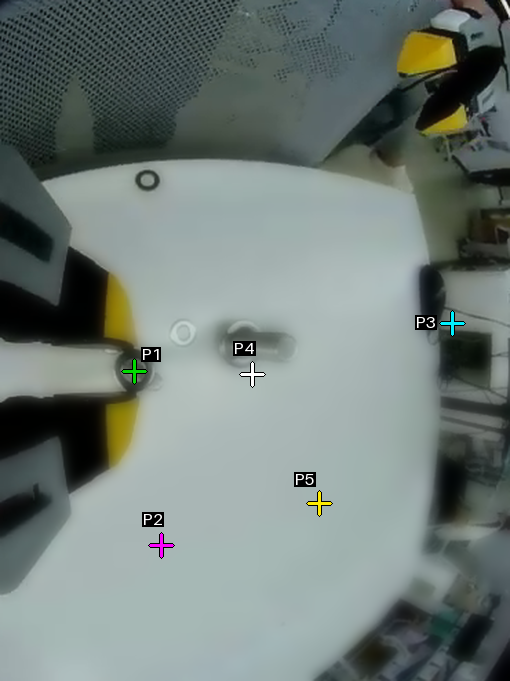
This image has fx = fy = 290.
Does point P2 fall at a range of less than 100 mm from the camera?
no

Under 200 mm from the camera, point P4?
no

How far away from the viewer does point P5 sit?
around 307 mm

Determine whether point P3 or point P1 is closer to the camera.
point P1

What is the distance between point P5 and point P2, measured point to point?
around 194 mm

